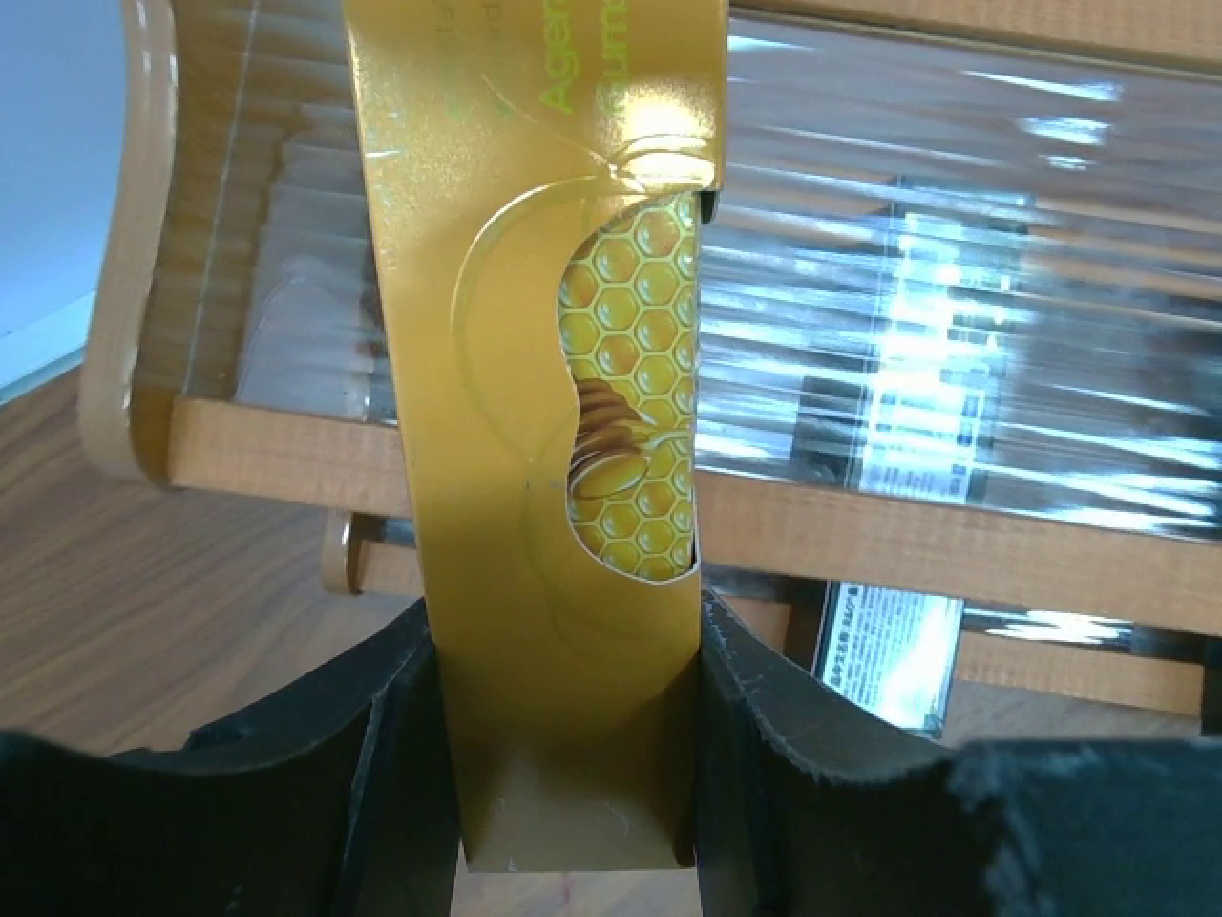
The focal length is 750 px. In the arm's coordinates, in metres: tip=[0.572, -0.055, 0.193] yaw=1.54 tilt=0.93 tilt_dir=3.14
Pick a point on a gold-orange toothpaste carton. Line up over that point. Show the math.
Gold-orange toothpaste carton: pixel (556, 480)
Going straight down, the gripper lands at: (582, 587)
Error right in the picture ≈ 0.000 m
Error up in the picture ≈ 0.017 m
Picture right, in the arm's axes = (cos(yaw), sin(yaw)) = (cos(1.54), sin(1.54)) = (0.031, 1.000)
Picture up, in the arm's axes = (-sin(yaw), cos(yaw)) = (-1.000, 0.031)
Move = error right × picture right + error up × picture up = 0.000 × (0.031, 1.000) + 0.017 × (-1.000, 0.031) = (-0.017, 0.001) m
Target = tip + move = (0.572, -0.055) + (-0.017, 0.001) = (0.555, -0.054) m
Length of the move = √((-0.017)² + 0.001²) = 0.017 m
Already lined up (within 0.02 m)? 0.017 < 0.02, so yes
